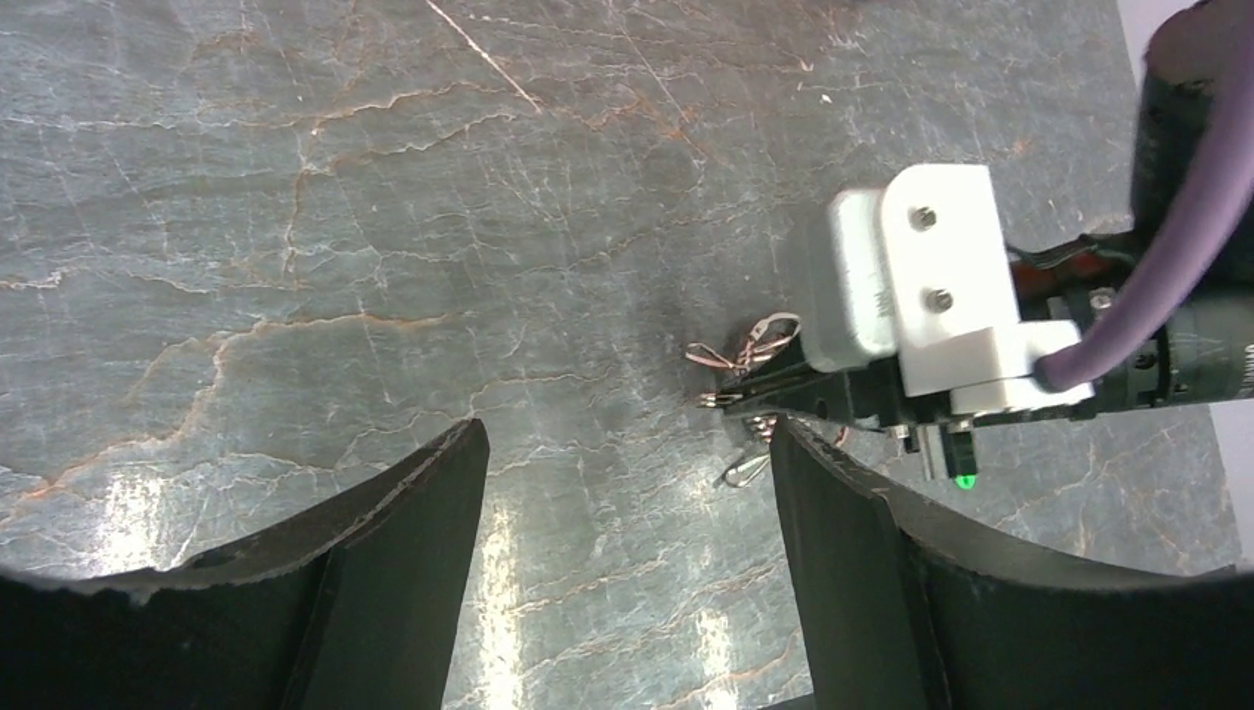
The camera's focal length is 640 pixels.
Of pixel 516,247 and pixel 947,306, pixel 947,306 is higher.
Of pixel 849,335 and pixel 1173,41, pixel 1173,41 is higher.
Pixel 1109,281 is 17 cm above the table.
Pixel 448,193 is 0 cm above the table.
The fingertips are 13 cm off the table.
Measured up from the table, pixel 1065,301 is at 16 cm.
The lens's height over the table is 26 cm.
